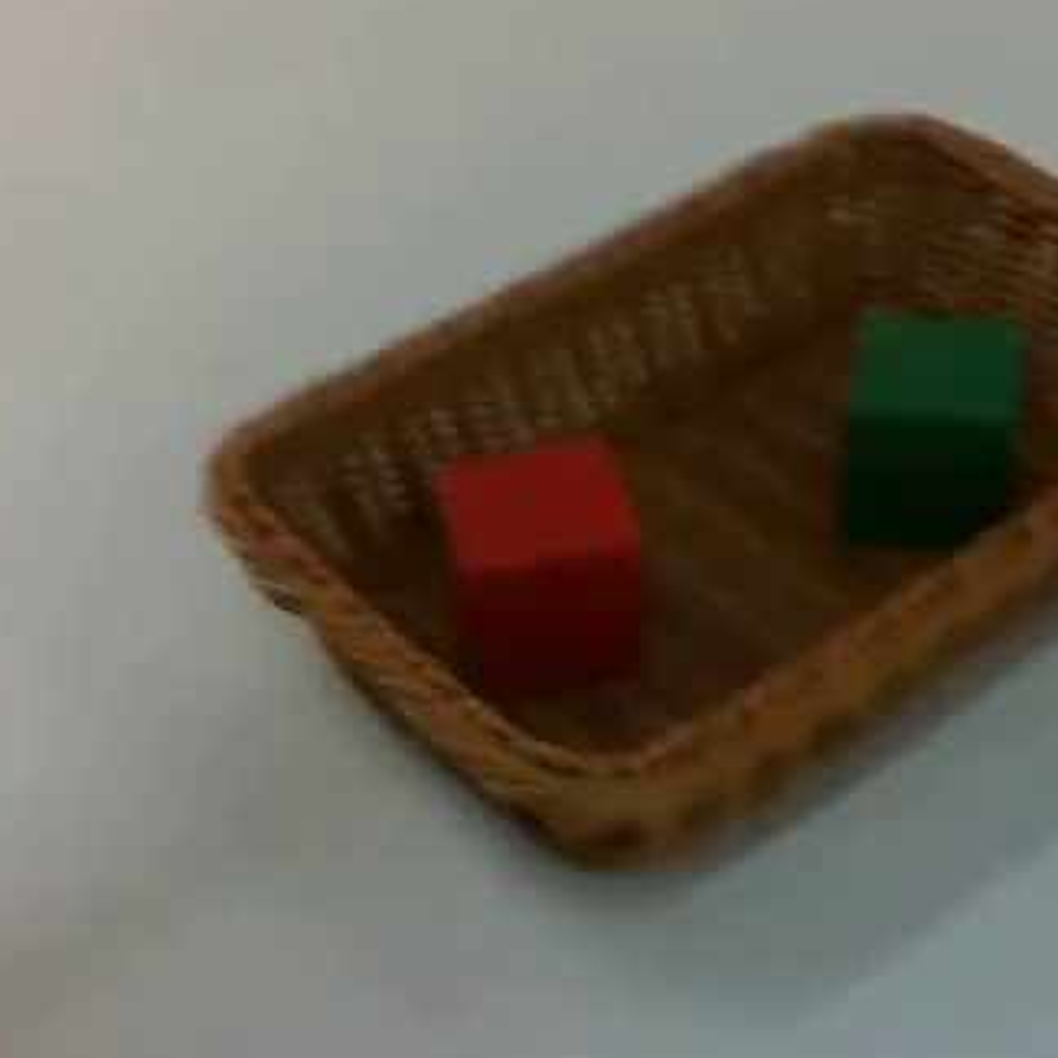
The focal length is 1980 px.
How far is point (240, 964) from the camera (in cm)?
52.2
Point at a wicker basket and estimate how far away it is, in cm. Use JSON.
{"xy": [687, 337], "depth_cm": 65.2}
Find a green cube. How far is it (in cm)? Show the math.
Pixel: (942, 380)
Edge pixels: (925, 547), (939, 319)
Size in pixels = sqrt((939 - 925)**2 + (547 - 319)**2) = 228 px
True size ~ 6.7 cm
Depth = focal length * true size / size in pixels = 1980 * 6.7 / 228 = 58.2 cm
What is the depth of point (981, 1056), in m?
0.495
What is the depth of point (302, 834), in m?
0.551
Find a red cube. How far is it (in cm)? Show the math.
Pixel: (543, 527)
Edge pixels: (530, 452), (565, 688)
Size in pixels = sqrt((565 - 530)**2 + (688 - 452)**2) = 239 px
True size ~ 6.7 cm
Depth = focal length * true size / size in pixels = 1980 * 6.7 / 239 = 55.5 cm
